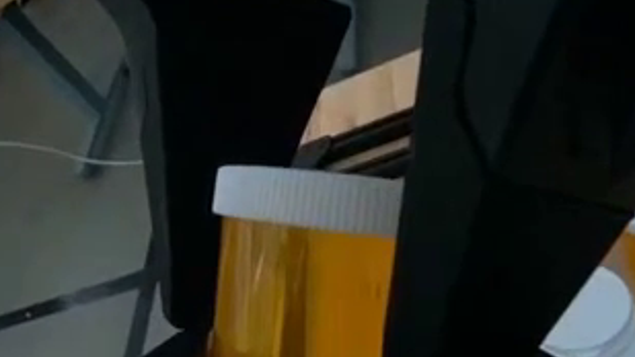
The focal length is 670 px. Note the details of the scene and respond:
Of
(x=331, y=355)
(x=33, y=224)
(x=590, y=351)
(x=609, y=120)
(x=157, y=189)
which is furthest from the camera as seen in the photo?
(x=33, y=224)

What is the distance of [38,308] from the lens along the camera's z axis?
2.393 metres

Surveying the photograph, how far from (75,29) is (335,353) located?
164.27 inches

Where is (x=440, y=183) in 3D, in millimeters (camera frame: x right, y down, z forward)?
(12, 1, 68)

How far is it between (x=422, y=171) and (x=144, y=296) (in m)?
2.184

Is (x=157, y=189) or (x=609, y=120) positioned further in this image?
(x=157, y=189)

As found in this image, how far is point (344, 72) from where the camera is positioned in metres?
2.370

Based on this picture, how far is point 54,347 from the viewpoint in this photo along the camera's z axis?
2.199 m

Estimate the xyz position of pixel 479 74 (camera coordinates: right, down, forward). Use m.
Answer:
(0.015, -0.009, 0.064)

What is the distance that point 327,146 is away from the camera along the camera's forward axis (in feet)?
2.439

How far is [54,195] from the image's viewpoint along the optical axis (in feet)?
9.413

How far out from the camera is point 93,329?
215.5 centimetres

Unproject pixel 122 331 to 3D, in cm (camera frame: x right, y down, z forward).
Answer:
(-63.3, 49.5, 208.6)

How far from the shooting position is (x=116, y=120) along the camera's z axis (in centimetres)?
306.9

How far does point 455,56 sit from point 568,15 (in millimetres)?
11

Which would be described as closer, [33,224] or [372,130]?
[372,130]

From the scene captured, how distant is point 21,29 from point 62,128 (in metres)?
0.648

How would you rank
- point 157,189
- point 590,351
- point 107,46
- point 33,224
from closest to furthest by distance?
point 157,189, point 590,351, point 33,224, point 107,46

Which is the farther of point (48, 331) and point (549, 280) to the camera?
point (48, 331)

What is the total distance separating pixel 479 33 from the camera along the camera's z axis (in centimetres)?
6.3

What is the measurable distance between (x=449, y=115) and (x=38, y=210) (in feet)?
10.006

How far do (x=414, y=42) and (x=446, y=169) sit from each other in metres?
2.303

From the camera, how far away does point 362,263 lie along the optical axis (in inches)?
3.27
